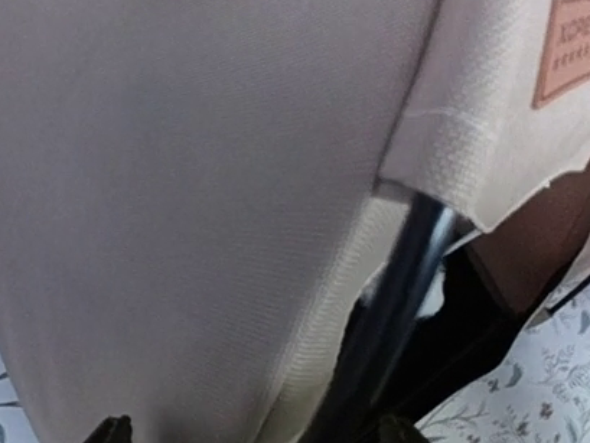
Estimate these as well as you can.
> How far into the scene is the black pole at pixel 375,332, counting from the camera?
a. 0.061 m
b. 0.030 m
a
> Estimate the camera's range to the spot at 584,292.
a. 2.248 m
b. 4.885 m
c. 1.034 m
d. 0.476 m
d
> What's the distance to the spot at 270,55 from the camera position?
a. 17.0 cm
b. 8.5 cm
b
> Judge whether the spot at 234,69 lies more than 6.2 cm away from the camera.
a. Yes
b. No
a
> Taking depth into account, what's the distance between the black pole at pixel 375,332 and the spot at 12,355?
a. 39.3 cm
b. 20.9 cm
b
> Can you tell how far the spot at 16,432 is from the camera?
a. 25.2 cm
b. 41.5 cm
a
